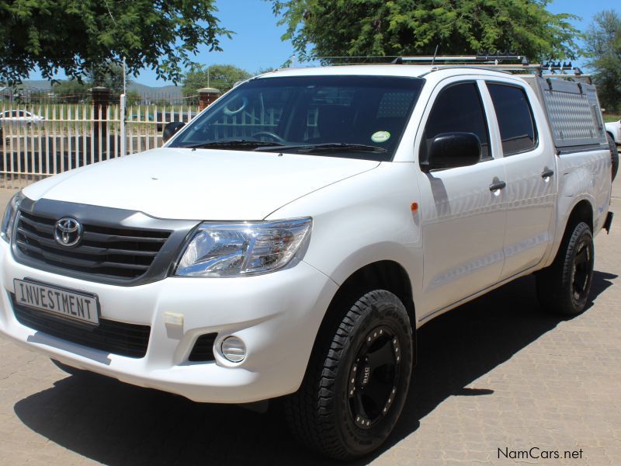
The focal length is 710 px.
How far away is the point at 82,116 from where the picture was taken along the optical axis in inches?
577

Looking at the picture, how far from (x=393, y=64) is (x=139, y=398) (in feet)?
9.19

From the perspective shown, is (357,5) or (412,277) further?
(357,5)

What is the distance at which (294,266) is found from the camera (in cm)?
294

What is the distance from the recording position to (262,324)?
284 cm

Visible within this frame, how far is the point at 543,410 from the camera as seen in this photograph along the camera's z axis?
13.7ft

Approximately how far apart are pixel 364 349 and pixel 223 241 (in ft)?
2.95

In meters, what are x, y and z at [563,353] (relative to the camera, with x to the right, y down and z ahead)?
(1.86, 0.89, 5.22)

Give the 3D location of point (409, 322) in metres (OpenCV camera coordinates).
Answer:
(0.50, 0.46, 3.62)

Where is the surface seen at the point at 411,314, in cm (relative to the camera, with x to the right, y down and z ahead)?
(54, 44, 382)

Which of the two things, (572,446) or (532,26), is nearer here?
(572,446)

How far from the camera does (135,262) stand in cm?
298

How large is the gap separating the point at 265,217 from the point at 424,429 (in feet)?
5.48

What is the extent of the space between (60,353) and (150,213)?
0.79m

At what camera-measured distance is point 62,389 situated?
429 centimetres

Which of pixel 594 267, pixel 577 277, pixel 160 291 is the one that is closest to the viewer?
pixel 160 291

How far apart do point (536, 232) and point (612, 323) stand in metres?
1.55

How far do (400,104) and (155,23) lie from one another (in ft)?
49.0

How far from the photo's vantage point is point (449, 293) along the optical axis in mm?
4168

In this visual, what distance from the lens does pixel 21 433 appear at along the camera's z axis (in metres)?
3.69

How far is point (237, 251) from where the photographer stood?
2908 mm

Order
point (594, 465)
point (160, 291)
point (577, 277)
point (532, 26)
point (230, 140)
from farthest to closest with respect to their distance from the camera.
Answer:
point (532, 26)
point (577, 277)
point (230, 140)
point (594, 465)
point (160, 291)

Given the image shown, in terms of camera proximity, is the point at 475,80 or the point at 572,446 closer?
the point at 572,446
